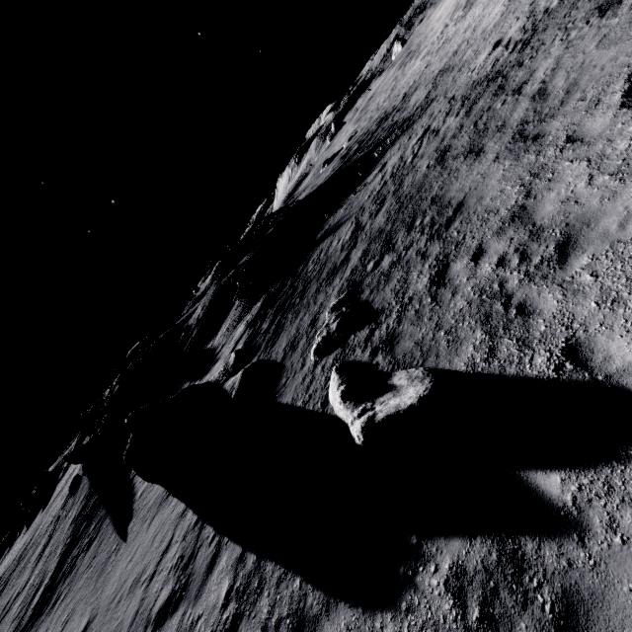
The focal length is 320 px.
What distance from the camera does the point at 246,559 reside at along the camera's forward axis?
7422 millimetres

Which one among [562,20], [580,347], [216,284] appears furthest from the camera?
[216,284]

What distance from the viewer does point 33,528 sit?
151ft

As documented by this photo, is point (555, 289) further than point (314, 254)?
No

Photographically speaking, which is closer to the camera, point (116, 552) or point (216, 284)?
point (116, 552)

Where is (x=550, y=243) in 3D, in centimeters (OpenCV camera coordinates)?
(452, -140, 609)

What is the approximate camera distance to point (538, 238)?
6.40 meters

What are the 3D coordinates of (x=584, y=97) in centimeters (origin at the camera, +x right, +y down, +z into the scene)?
(665, -543, 784)

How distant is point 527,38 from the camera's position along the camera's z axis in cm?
1340

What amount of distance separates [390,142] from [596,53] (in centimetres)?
1399

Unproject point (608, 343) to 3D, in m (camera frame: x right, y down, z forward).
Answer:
(4.01, 0.37, 4.33)

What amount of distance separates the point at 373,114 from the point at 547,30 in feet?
154

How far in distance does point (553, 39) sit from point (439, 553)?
16320mm

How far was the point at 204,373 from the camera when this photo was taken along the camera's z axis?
69.9 ft

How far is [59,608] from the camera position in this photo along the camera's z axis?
16.2m

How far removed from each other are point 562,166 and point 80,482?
41427 millimetres

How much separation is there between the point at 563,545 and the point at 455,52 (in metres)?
32.1

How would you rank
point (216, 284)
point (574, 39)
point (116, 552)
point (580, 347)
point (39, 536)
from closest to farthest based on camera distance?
point (580, 347)
point (574, 39)
point (116, 552)
point (216, 284)
point (39, 536)

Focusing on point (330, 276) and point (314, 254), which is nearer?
point (330, 276)

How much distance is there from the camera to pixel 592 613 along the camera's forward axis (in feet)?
10.0

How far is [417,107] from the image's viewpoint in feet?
74.6

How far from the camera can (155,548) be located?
11547 millimetres

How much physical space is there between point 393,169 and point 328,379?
43.5ft
